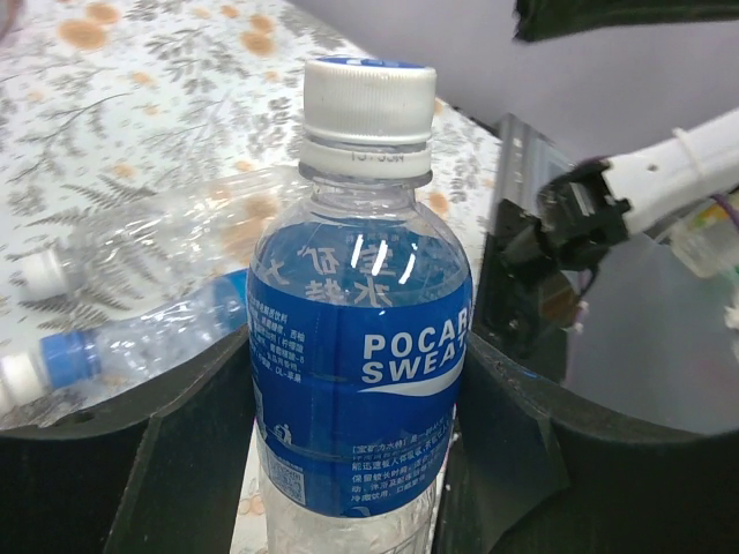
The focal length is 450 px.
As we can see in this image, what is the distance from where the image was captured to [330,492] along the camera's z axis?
119 mm

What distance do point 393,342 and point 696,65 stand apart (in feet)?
2.345

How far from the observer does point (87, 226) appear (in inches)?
13.64

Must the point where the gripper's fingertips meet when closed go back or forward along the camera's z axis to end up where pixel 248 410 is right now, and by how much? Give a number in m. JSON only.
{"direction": "back", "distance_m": 0.018}

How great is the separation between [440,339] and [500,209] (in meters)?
0.504

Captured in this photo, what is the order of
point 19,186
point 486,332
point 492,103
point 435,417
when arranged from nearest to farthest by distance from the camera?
point 435,417 → point 19,186 → point 486,332 → point 492,103

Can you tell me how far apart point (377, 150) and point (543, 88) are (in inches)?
26.39

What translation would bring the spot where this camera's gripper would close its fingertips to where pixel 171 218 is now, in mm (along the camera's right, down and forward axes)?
(-158, -71, 232)

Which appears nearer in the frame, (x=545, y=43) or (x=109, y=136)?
(x=109, y=136)

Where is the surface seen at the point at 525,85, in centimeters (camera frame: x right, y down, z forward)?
(24.3, -28.7, 66.1)

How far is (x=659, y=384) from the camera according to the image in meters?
0.563

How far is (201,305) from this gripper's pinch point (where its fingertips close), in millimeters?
221

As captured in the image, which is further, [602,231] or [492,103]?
[492,103]

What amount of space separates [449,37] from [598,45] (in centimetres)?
19.7

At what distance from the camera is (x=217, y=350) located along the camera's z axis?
0.119 m

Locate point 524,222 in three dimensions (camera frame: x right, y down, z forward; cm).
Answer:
(21.1, -7.6, 58.1)

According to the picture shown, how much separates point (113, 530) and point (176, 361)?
0.925ft

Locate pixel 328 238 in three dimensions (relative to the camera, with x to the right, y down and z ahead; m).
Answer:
(-0.007, -0.010, 0.105)

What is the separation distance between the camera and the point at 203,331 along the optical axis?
343 mm

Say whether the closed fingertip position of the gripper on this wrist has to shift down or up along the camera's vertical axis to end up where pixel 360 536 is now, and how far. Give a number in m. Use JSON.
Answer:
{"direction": "down", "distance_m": 0.055}

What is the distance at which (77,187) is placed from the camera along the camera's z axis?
0.359m

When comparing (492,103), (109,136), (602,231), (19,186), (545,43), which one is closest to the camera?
(19,186)

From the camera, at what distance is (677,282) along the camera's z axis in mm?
697

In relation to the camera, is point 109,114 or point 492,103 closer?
point 109,114

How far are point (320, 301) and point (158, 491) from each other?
0.046 m

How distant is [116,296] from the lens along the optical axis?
334 mm

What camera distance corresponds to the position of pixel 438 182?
55.4cm
